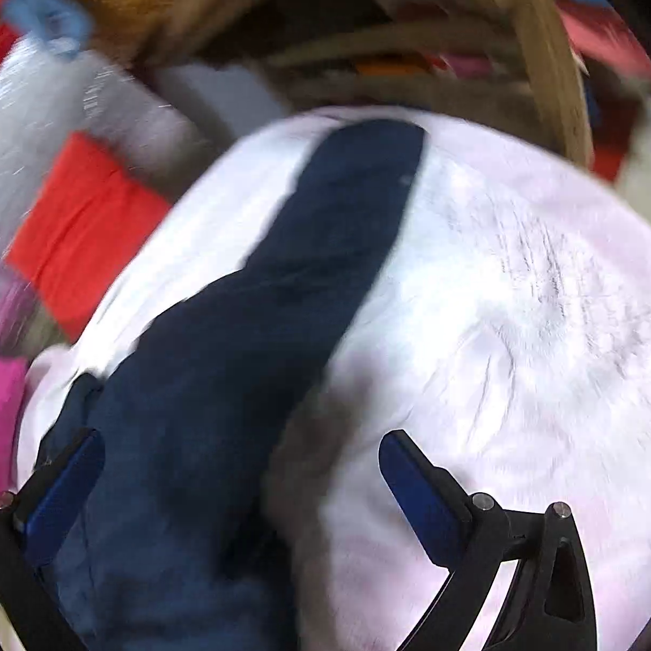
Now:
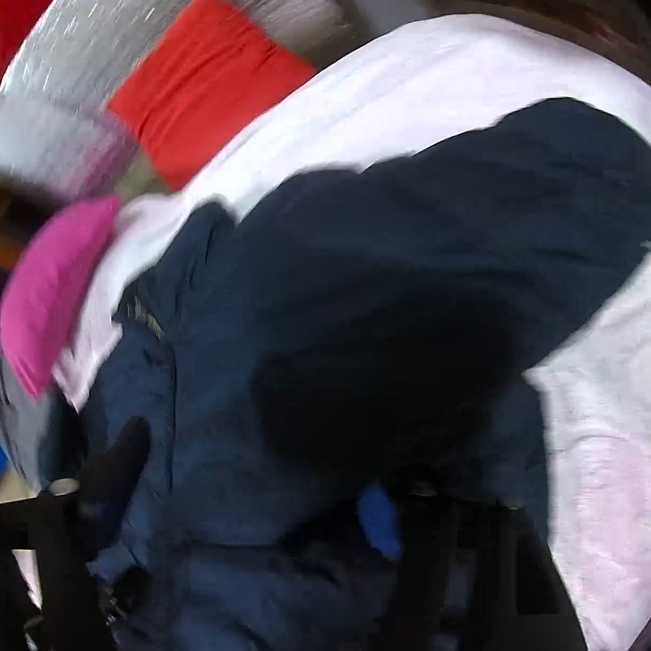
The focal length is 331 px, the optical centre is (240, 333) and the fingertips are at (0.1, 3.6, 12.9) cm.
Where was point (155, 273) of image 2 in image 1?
[54, 432]
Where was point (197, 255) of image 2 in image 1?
[78, 419]
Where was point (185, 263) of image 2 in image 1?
[71, 425]
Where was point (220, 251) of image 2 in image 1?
[95, 409]
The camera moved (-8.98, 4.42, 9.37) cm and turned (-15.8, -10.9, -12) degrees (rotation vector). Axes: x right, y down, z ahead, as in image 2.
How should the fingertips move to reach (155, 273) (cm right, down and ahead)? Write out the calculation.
Same point in image 1: (54, 432)
Lens distortion: too large to triangulate
Depth by eye ≈ 31.4 cm
Right of the camera ≈ -8.3 cm
Down from the camera ≈ -5.8 cm
Offset = (right, down, depth) - fingertips = (-8.3, -5.8, 31.4) - (0.1, 3.6, 12.9) = (-8.4, -9.4, 18.5) cm
Is that point where the fingertips would close? no
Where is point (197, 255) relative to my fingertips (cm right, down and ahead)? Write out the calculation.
Same point in image 1: (78, 419)
Lens distortion: too large to triangulate
Depth by eye ≈ 29.1 cm
Right of the camera = (x - centre x) × depth / focal length = (197 - 240) × 29.1 / 331 = -3.8 cm
Down from the camera = (y - centre y) × depth / focal length = (255 - 333) × 29.1 / 331 = -6.9 cm
Offset = (right, down, depth) - fingertips = (-3.8, -6.9, 29.1) - (0.1, 3.6, 12.9) = (-3.9, -10.5, 16.2) cm
Is that point where the fingertips would close? no
